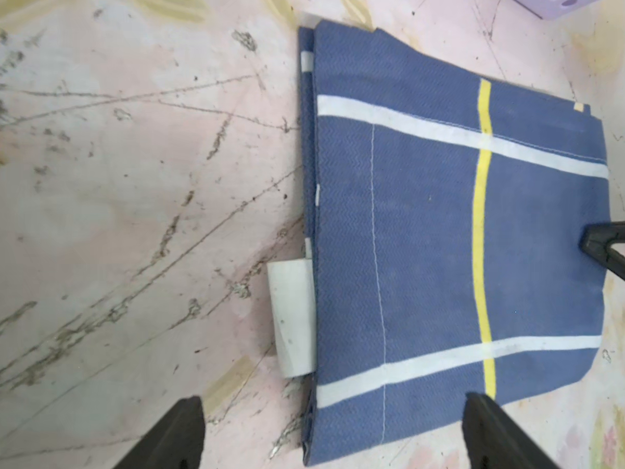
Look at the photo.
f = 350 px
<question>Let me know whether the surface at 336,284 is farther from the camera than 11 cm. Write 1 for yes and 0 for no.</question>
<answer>1</answer>
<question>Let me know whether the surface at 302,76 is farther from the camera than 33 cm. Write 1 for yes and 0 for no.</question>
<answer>0</answer>
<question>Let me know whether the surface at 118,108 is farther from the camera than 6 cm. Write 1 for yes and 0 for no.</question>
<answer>1</answer>
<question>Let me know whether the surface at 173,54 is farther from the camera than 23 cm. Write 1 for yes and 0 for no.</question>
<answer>0</answer>
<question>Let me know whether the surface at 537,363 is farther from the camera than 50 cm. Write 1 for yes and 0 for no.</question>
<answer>0</answer>
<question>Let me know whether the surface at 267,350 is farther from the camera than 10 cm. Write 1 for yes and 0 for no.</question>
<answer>1</answer>
